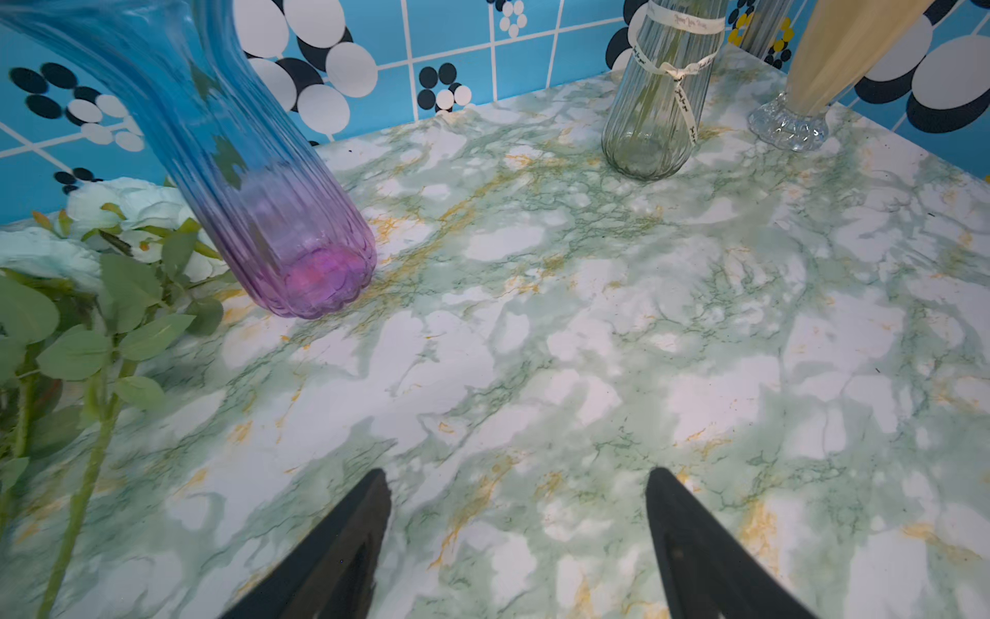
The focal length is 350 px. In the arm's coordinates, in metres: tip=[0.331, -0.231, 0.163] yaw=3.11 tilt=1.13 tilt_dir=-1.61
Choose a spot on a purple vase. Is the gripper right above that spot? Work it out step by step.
Purple vase: at (286, 228)
Spot straight below the gripper: (508, 537)
Gap right in the image ≈ -0.159 m
Gap up in the image ≈ 0.166 m
Image right, in the arm's axes = (cos(yaw), sin(yaw)) = (cos(3.11), sin(3.11)) = (-1.000, 0.032)
Image up, in the arm's axes = (-sin(yaw), cos(yaw)) = (-0.032, -1.000)
Move = gap right × image right + gap up × image up = -0.159 × (-1.000, 0.032) + 0.166 × (-0.032, -1.000) = (0.154, -0.171) m
Target = tip + move = (0.331, -0.231) + (0.154, -0.171) = (0.485, -0.402) m
Length of the move = √(0.154² + (-0.171)²) = 0.230 m
Lined up (within 0.02 m)? 0.230 ≥ 0.02, so no
